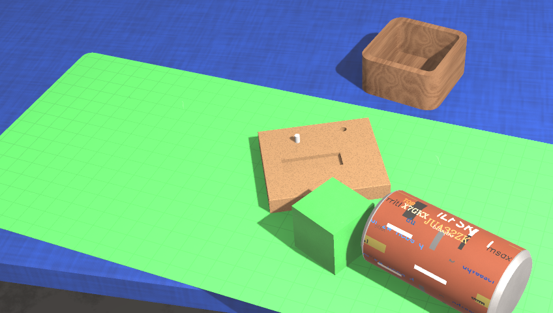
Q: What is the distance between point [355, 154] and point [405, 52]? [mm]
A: ~199 millimeters
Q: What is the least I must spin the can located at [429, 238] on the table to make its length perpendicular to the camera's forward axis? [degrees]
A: ~40 deg
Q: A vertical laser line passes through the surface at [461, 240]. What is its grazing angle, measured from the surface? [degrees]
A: ~81 deg
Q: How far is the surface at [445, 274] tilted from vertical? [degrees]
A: ~29 deg
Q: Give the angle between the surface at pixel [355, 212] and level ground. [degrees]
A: ~0 deg
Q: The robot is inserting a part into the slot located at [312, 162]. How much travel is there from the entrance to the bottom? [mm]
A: ~4 millimeters
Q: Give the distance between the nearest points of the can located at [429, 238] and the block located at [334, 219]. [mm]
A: ~9 millimeters
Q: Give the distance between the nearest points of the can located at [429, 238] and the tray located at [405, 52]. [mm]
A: ~175 millimeters
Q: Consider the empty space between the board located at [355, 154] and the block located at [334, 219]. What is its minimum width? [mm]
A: ~16 millimeters
